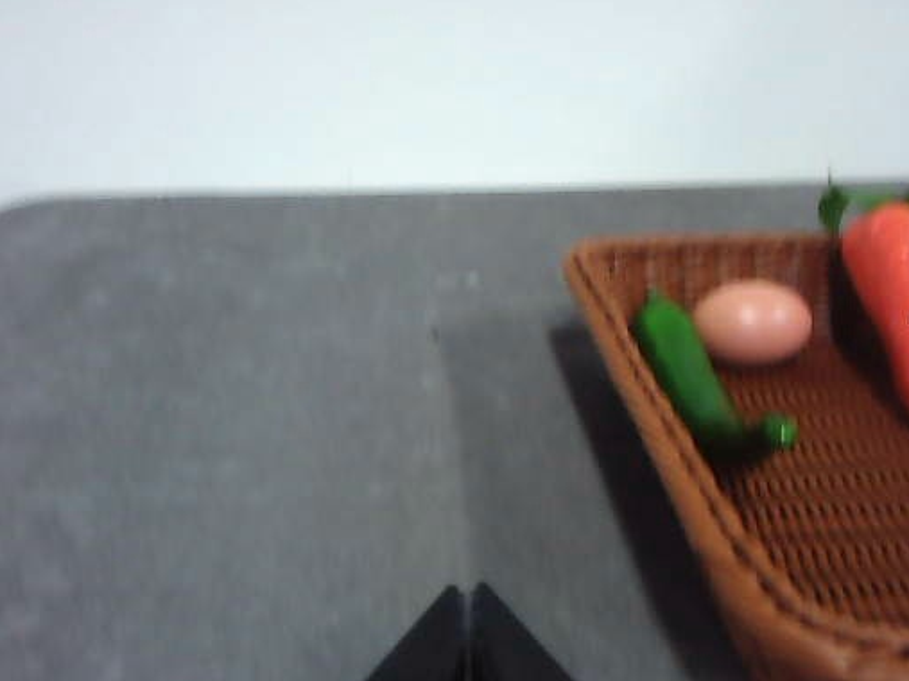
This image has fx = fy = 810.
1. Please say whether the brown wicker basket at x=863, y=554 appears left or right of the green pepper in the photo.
right
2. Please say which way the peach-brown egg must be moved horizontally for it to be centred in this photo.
left
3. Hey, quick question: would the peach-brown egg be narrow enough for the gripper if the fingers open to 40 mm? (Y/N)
N
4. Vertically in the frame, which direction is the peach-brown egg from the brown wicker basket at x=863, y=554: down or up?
up
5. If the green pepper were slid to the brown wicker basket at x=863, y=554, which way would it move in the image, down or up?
down
